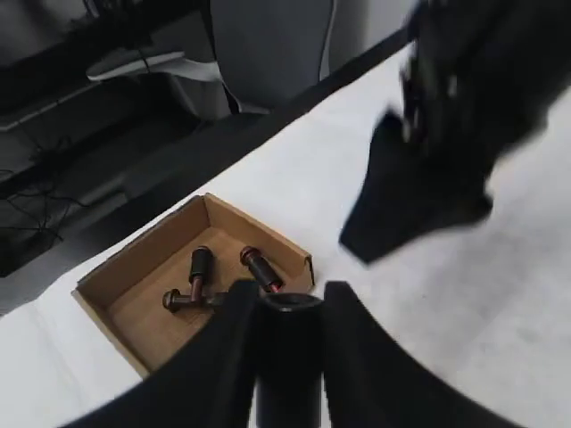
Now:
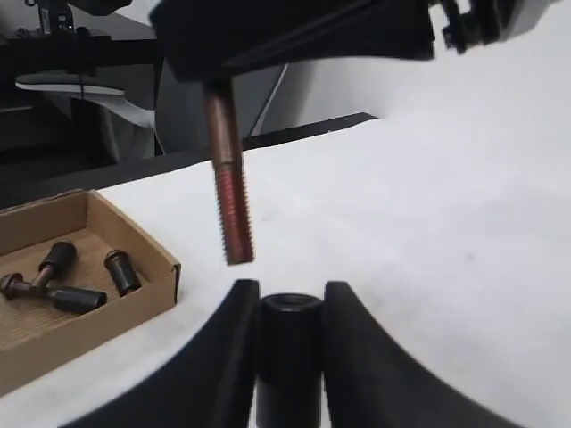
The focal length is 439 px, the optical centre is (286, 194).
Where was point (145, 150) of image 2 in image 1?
[217, 99]
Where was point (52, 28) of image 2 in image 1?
[99, 9]
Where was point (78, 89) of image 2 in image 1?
[142, 64]
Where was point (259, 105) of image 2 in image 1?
[322, 34]
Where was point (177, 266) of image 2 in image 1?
[309, 257]
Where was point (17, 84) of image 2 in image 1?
[89, 77]
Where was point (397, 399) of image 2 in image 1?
on the gripper
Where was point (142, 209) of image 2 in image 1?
[251, 194]
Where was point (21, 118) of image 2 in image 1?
[96, 95]
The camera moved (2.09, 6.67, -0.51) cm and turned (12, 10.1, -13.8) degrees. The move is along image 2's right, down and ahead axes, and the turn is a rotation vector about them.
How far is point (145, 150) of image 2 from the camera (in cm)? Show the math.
Match in image 1: (217, 99)
Lens distortion: small
With the camera's turn undone = (217, 99) rotated by (-12, -10.1, 13.8) degrees = (153, 167)
Shift in y = 167 - 150 = 17 px
Pixels from centre = 167 - 194 = -27 px
Depth = (focal length * move down - pixels from centre * move ahead) / shift = (439 * 6.67 - (-27) * (-0.51)) / 17 = (2928.13 - 13.77) / 17 = 2914.36 / 17 = 171.4 cm
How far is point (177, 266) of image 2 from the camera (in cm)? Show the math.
Match in image 1: (309, 257)
Lens distortion: small
With the camera's turn undone = (309, 257) rotated by (-12, -10.1, 13.8) degrees = (203, 350)
Shift in y = 350 - 266 = 84 px
Pixels from centre = 350 - 194 = 156 px
Depth = (focal length * move down - pixels from centre * move ahead) / shift = (439 * 6.67 - 156 * (-0.51)) / 84 = (2928.13 - (-79.56)) / 84 = 3007.69 / 84 = 35.8 cm
